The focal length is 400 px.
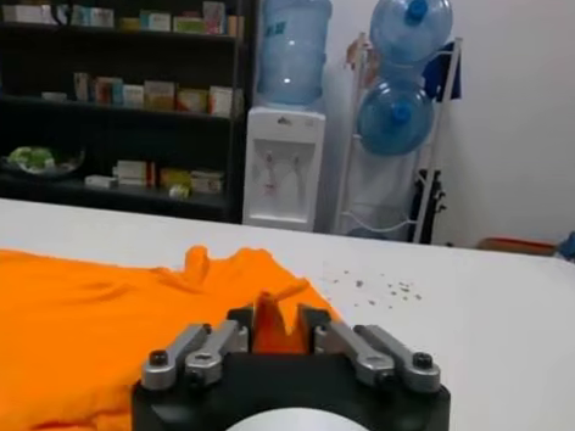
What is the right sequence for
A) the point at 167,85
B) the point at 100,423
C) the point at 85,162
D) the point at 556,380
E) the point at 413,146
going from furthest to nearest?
1. the point at 85,162
2. the point at 167,85
3. the point at 413,146
4. the point at 556,380
5. the point at 100,423

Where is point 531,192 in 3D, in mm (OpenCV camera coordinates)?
(1122, -103, 1936)

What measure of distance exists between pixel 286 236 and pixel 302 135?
97.6cm

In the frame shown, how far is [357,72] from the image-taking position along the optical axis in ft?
4.983

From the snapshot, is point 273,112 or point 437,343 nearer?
point 437,343

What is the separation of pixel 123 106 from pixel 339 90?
97.0 centimetres

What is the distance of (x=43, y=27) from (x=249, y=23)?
856 mm

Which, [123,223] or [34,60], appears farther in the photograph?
[34,60]

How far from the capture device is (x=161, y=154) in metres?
1.997

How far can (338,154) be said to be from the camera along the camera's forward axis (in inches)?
75.31

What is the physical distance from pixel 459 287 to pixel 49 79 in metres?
2.158

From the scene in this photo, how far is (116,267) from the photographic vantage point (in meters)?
0.478

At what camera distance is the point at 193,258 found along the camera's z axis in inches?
19.13

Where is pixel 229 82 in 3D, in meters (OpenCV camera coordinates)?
(-0.277, -0.630, 1.896)

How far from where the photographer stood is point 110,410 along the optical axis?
284mm

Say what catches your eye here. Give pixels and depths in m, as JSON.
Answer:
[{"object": "shirt", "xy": [23, 312], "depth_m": 0.380}]

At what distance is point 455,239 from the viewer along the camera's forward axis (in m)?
2.038

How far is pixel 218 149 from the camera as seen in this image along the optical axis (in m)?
1.970
